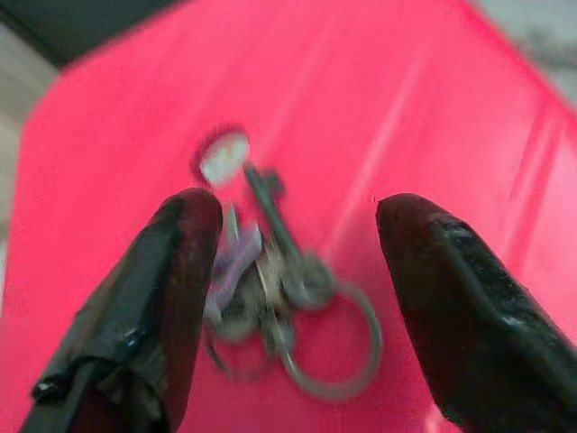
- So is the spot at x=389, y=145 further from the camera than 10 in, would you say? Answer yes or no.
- no
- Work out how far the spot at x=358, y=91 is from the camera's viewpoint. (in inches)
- 6 in
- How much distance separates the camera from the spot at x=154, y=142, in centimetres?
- 18 cm
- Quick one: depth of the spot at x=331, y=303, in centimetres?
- 11 cm
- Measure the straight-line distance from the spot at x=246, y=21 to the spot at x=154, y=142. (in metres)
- 0.08 m
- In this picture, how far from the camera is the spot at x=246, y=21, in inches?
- 8 in
